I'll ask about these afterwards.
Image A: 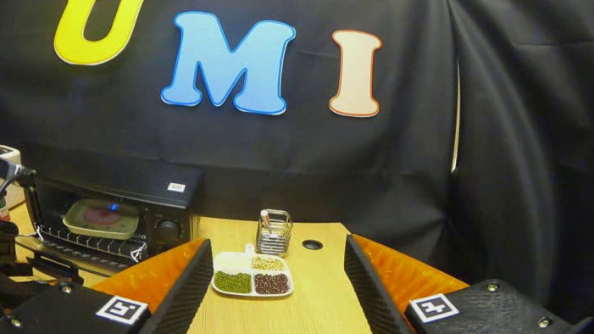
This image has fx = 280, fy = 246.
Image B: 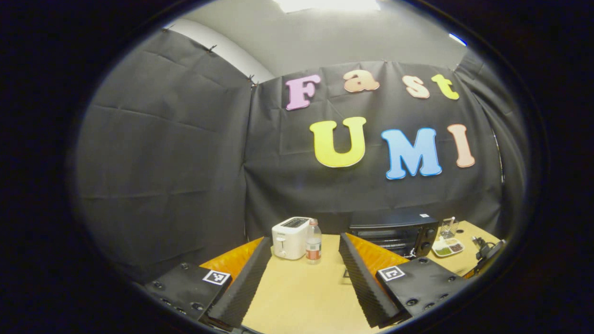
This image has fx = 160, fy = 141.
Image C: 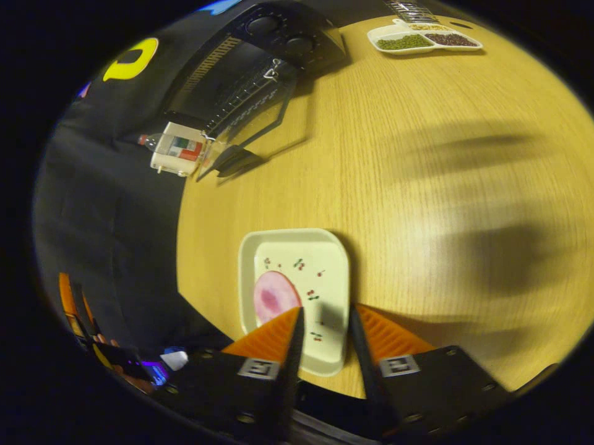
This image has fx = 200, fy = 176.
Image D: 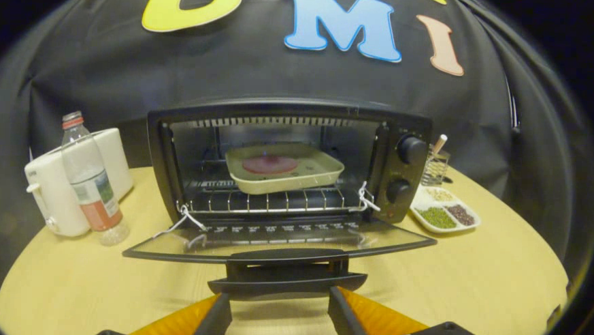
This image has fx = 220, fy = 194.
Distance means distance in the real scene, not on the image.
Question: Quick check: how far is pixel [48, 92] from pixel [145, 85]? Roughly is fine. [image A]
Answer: 13 inches

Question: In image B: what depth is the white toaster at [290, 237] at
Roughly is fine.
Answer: 22 inches

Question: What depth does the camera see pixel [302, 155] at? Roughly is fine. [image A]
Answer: 30 inches

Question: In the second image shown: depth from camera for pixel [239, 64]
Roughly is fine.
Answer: 69 inches

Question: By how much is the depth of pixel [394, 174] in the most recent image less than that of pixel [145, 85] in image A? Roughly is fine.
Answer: 13 inches

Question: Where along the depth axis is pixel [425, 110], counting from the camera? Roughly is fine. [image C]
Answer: 4 inches

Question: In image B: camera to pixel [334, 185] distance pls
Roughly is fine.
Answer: 34 inches

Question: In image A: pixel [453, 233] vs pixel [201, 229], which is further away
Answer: pixel [453, 233]

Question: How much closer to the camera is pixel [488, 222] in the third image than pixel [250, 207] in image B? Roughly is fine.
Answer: 39 inches

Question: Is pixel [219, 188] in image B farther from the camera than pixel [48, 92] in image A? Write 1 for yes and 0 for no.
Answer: 1

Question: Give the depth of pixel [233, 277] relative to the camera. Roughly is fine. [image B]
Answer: 3 inches

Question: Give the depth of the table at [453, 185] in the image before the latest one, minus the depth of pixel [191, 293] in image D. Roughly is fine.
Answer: -4 inches

